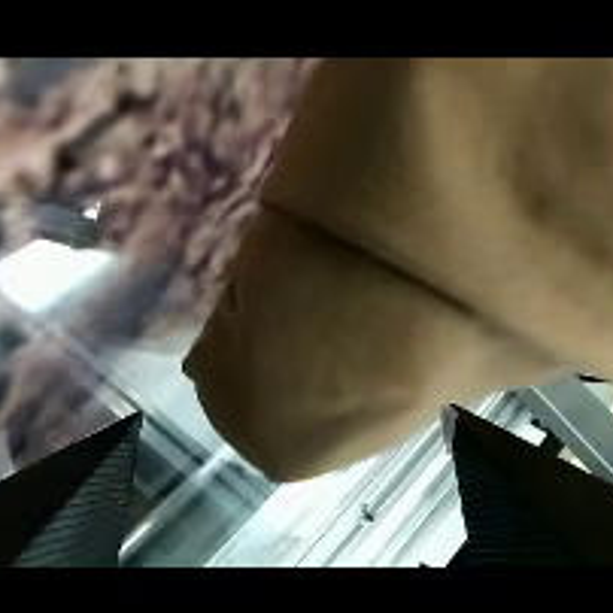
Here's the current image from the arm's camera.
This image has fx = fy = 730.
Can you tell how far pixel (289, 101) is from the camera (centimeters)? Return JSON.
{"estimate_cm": 20.4}

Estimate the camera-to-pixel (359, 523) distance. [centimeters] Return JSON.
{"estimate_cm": 38.2}

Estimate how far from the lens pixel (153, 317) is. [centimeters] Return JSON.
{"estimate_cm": 19.5}

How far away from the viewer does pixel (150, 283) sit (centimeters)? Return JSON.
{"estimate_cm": 18.8}

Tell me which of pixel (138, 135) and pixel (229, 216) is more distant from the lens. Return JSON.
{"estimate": "pixel (229, 216)"}

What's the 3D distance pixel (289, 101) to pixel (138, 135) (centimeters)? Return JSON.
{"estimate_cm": 5.4}

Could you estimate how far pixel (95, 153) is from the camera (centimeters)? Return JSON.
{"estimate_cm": 15.8}

